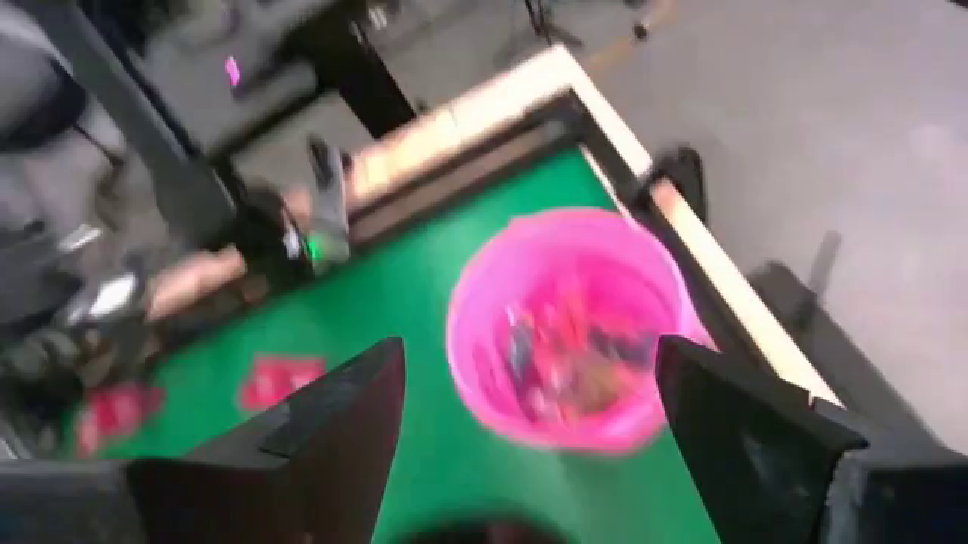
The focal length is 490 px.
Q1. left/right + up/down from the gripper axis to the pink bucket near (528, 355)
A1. Right: 0.015 m and down: 0.126 m

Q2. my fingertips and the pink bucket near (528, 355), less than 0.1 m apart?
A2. No

